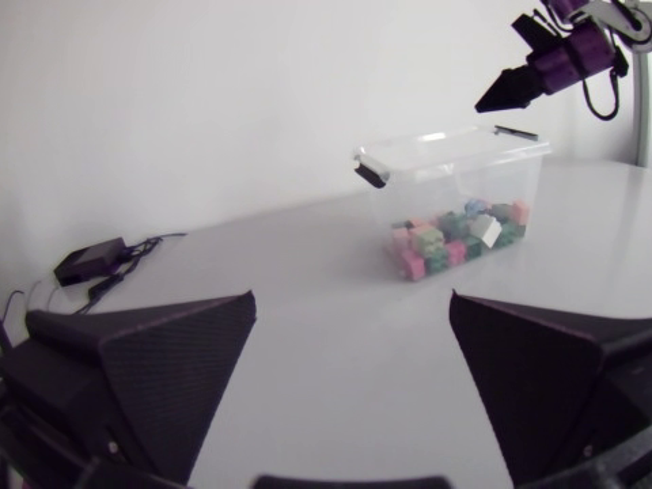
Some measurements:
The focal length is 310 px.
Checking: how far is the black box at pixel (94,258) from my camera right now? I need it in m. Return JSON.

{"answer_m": 0.632}

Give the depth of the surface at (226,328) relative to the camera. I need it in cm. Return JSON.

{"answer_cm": 8.6}

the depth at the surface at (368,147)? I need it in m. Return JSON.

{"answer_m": 0.483}

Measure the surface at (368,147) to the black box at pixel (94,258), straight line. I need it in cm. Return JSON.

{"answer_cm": 71.6}

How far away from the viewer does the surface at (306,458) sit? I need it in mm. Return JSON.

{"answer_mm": 240}

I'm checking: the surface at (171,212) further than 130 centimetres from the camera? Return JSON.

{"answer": false}

